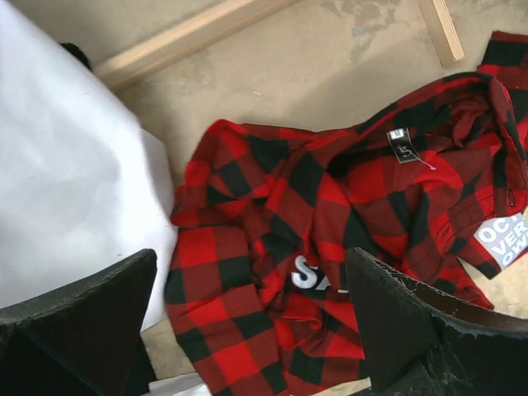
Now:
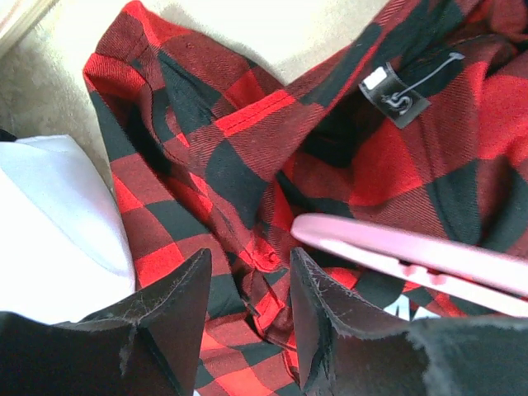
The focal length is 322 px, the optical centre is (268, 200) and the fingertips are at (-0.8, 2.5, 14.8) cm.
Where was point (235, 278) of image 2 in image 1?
[249, 260]
